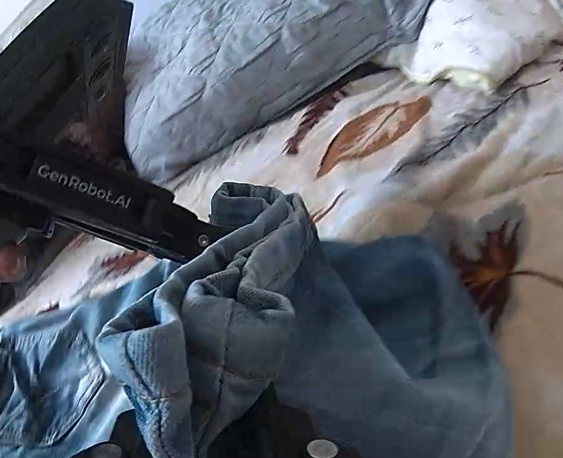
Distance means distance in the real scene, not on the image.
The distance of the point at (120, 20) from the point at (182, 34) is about 52.7 cm.
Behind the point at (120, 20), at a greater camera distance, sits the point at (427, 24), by 30.5 cm.
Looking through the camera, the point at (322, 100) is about 55.6 cm away.
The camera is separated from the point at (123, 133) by 64.8 cm.
